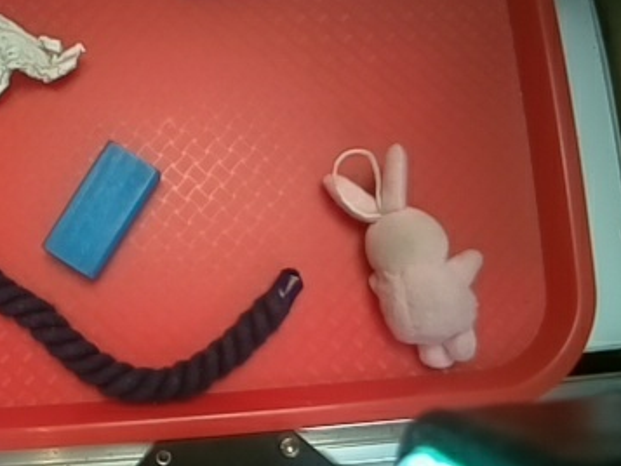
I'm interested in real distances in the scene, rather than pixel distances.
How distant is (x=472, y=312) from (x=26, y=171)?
225 mm

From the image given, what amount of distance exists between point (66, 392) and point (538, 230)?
10.09 inches

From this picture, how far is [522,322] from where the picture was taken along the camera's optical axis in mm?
316

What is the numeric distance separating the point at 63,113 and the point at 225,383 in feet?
0.517

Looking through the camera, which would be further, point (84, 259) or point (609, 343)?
point (609, 343)

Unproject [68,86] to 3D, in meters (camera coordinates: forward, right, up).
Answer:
(0.280, -0.120, 0.076)

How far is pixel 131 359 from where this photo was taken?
266mm

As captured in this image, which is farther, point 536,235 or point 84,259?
point 536,235

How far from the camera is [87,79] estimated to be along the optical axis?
0.928ft

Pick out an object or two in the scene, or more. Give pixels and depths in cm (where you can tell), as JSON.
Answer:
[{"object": "pink bunny", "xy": [413, 268], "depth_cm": 27.5}, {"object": "dark rope", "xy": [65, 339]}, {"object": "red tray", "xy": [183, 312], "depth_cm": 27.5}, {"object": "blue block", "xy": [101, 209], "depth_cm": 26.3}]

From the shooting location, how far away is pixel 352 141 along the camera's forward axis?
30.9 centimetres

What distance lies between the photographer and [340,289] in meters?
0.295

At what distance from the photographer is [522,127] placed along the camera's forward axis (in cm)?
33.3

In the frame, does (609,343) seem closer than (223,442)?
No

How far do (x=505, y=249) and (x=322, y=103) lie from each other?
0.397ft

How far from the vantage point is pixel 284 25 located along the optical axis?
311 millimetres

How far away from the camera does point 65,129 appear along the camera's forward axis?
0.276 metres

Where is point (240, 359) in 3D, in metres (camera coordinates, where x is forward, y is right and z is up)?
(0.272, -0.032, -0.060)
